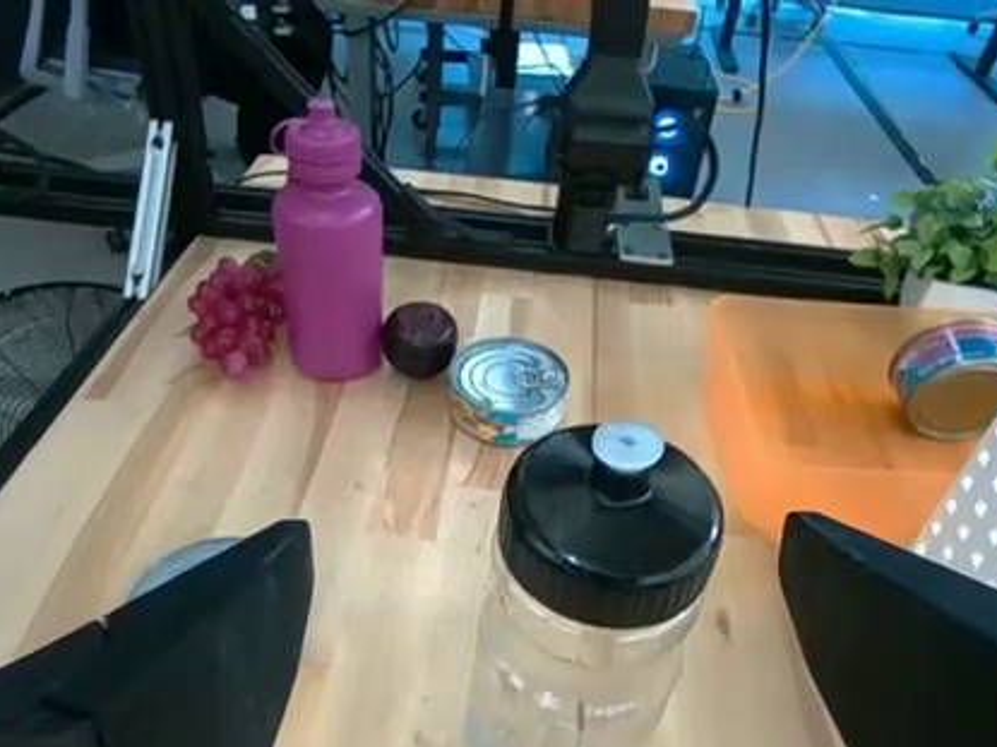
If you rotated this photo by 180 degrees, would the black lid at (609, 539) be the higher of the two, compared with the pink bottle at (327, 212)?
yes
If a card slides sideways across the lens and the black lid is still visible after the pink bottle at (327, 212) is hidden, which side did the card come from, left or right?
left
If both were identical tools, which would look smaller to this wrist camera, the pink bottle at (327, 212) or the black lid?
the pink bottle
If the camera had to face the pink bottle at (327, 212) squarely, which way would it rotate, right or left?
left
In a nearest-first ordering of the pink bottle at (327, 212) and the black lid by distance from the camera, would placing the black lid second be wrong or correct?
wrong
